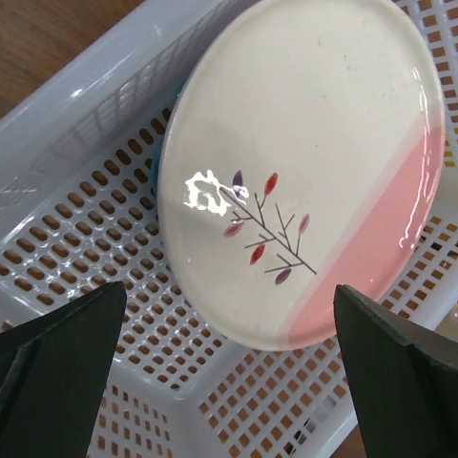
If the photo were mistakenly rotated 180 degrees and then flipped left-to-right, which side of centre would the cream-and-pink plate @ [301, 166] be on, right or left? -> right
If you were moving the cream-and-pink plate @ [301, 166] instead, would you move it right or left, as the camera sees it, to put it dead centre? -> left
